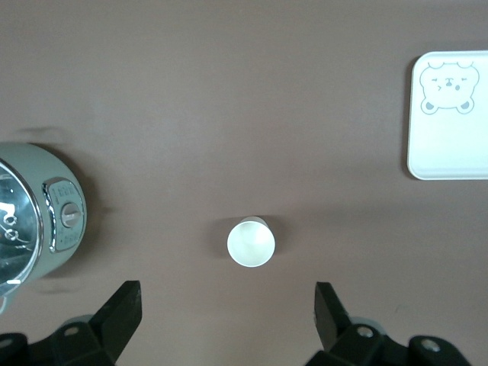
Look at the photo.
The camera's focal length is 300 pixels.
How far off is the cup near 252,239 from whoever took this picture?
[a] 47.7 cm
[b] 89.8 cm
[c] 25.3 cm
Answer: a
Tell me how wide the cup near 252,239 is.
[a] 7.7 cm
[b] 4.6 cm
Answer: a
